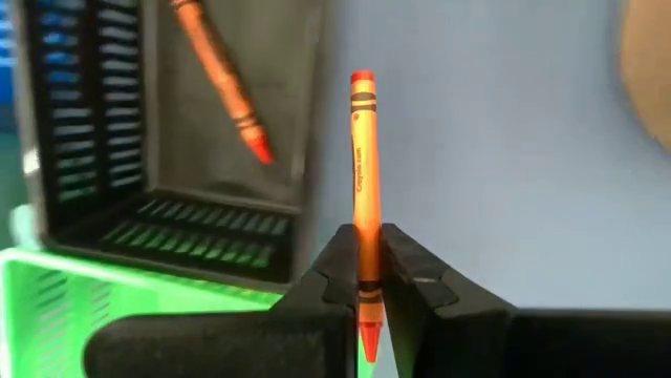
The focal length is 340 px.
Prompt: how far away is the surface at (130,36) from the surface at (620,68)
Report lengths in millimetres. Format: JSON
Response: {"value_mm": 225}

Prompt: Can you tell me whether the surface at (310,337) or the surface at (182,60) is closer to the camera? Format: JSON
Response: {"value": "surface at (310,337)"}

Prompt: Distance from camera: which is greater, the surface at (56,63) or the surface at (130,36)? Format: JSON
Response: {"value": "surface at (130,36)"}

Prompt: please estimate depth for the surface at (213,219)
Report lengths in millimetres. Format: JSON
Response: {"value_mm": 168}

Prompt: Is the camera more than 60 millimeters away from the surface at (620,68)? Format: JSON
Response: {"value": true}

